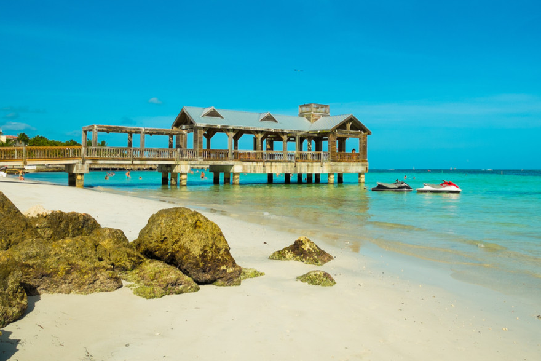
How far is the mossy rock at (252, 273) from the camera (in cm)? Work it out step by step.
Edge pixels: (240, 273), (264, 273)
True size ≈ 39.0 cm
Apparent size = 264 − 240 = 24 px
Focal length ≈ 460 px
Depth = focal length × true size / apparent size = 460 × 39.0 / 24 = 747.5 cm
